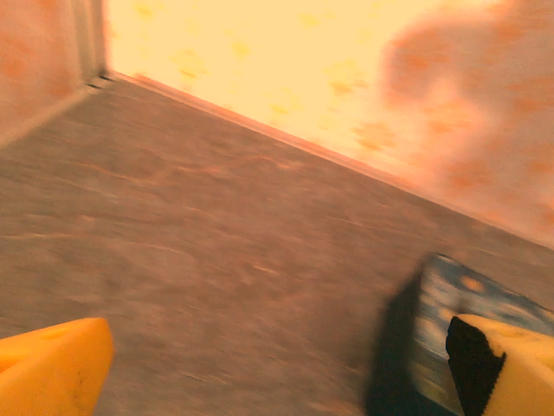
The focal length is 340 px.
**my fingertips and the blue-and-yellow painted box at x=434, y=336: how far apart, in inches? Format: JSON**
{"answer_in": 7.1}

